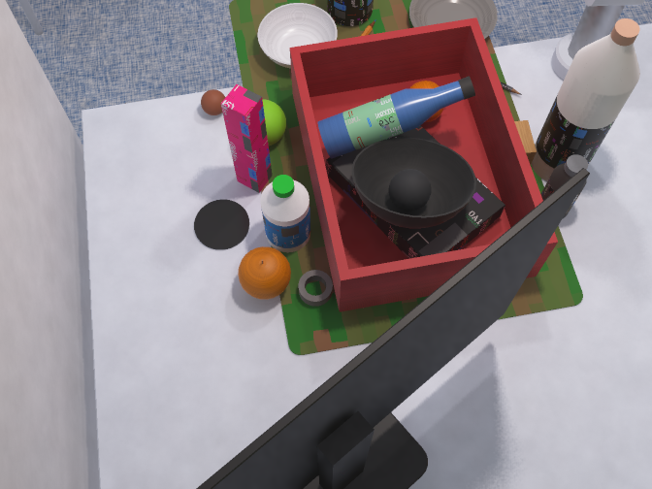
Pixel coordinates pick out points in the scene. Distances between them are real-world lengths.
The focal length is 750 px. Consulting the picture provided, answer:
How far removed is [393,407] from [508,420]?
0.628ft

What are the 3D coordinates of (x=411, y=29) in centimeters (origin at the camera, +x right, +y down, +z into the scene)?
(13.5, -33.7, 118.6)

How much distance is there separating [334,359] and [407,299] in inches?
5.55

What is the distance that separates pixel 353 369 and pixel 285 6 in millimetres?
870

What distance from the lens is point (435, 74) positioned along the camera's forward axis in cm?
128.5

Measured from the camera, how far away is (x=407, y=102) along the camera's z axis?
1096mm

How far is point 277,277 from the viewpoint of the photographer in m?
1.069

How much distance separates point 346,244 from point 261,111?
248mm

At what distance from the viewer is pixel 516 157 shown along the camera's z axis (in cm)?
108.8

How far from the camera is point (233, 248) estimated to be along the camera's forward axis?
1.159 m

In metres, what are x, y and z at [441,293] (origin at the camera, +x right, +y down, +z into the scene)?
(0.098, 0.042, 0.643)

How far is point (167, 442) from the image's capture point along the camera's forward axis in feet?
3.388

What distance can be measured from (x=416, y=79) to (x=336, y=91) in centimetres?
14.0

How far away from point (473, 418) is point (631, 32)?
542mm

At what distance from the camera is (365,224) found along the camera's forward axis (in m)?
1.170

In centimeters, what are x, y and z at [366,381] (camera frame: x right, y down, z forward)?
(3.7, 12.6, 69.1)

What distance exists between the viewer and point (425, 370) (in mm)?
905

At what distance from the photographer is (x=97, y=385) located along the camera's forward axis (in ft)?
3.501
